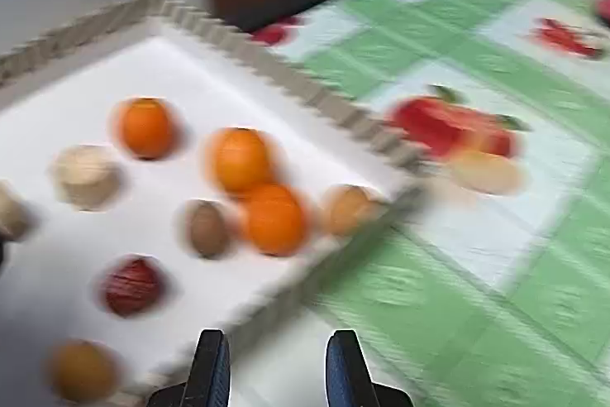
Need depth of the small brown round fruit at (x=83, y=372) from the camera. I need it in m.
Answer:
0.173
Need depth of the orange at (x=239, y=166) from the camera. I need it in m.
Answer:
0.224
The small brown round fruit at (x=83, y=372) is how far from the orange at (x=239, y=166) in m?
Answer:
0.109
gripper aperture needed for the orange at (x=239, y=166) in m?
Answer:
0.029
